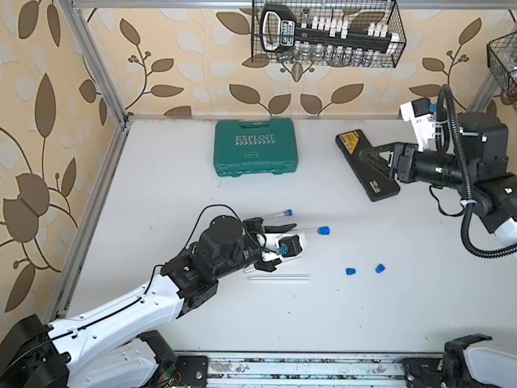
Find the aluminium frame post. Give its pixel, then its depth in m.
(88, 34), 1.020 m
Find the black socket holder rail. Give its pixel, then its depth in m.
(279, 32), 0.863 m
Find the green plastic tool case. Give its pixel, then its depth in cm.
(243, 146), 108.9 cm
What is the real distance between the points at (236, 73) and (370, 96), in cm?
44.2
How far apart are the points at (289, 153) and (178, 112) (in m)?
0.427
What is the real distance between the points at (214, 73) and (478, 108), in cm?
86.5
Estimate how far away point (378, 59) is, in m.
0.896
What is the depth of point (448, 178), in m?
0.586
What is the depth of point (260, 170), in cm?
105.4
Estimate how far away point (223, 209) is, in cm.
63.8
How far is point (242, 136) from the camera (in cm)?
110.7
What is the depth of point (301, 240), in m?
0.646
